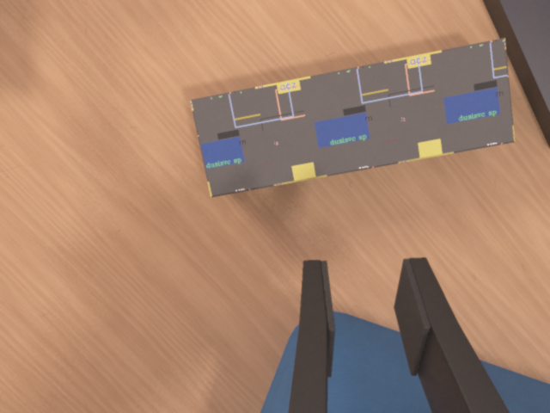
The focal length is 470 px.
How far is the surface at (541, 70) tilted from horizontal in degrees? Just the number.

0

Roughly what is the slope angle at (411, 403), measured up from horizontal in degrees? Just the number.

90

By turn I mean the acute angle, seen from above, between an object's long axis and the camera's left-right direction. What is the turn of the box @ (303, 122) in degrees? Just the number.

11

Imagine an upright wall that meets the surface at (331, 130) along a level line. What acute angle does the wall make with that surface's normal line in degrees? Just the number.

0

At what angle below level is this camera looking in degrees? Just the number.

79

